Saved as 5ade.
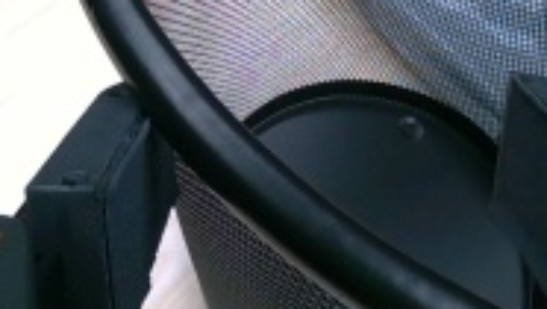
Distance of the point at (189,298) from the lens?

33.9 cm

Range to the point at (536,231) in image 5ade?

9.6 cm

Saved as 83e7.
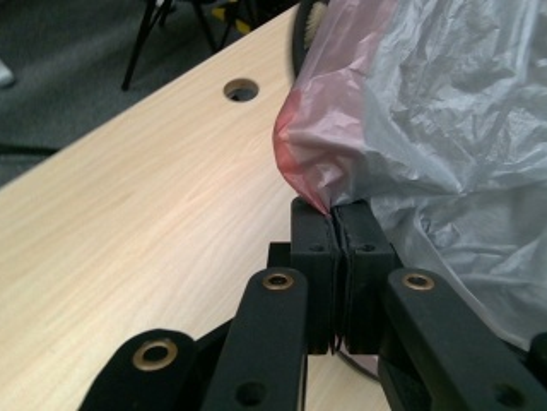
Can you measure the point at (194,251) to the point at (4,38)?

179.5 cm

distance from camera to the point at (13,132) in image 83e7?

134.5 cm

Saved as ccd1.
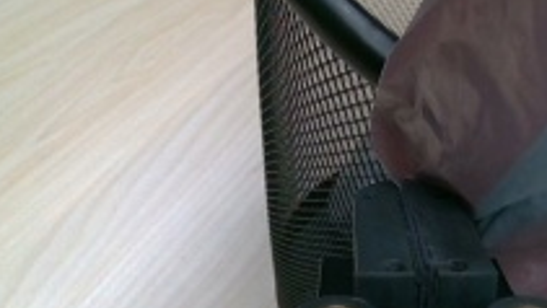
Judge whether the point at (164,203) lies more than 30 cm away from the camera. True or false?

true

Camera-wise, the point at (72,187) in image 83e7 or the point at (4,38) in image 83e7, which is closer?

the point at (72,187) in image 83e7

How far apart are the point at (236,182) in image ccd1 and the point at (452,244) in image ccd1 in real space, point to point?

31.8 cm

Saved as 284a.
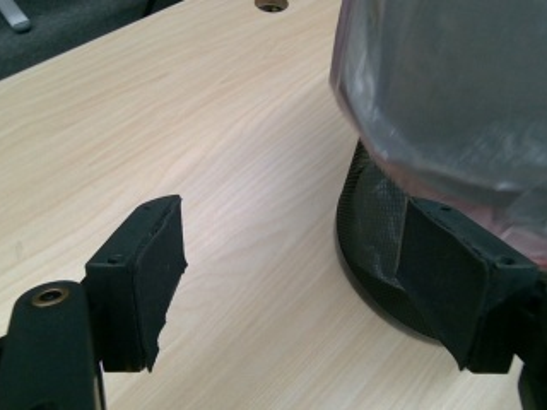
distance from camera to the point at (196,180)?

36.6 cm

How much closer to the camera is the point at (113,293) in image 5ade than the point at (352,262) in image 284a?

23.5 cm

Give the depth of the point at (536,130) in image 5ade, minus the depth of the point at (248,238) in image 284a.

-24.3 cm

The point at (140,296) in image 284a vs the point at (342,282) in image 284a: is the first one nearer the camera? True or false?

true

